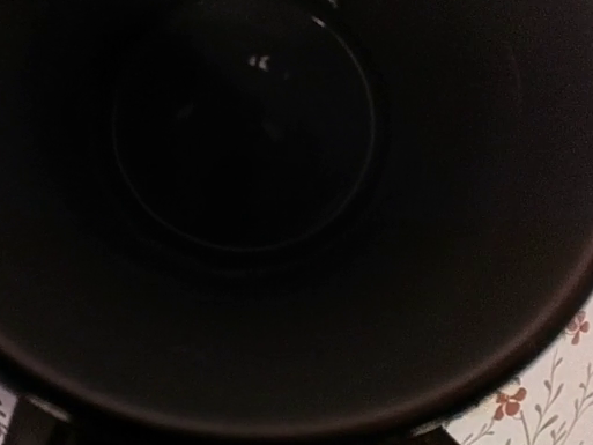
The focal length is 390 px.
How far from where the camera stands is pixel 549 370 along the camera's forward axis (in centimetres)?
13.7

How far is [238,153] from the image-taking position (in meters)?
0.104

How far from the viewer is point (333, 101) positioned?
4.20 inches

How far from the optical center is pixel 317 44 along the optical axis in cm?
10.4

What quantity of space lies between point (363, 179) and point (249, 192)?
0.032m

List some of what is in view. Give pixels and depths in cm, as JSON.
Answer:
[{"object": "black mug", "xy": [247, 138], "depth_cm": 10.4}]

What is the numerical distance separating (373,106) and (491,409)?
0.402 feet

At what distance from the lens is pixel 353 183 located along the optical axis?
10.9cm

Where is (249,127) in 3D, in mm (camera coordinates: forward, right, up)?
(104, -13, 26)

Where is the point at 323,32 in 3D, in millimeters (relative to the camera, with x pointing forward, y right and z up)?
(103, 8, 54)

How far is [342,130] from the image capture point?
10.8 centimetres

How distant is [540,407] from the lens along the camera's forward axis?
138 millimetres

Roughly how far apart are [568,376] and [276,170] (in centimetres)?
15.7

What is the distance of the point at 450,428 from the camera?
12.8cm
